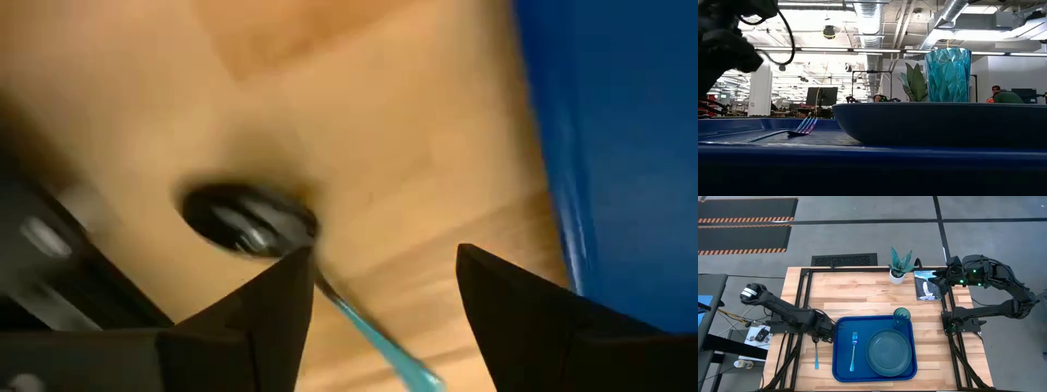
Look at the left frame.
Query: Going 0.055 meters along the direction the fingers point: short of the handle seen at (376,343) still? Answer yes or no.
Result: yes
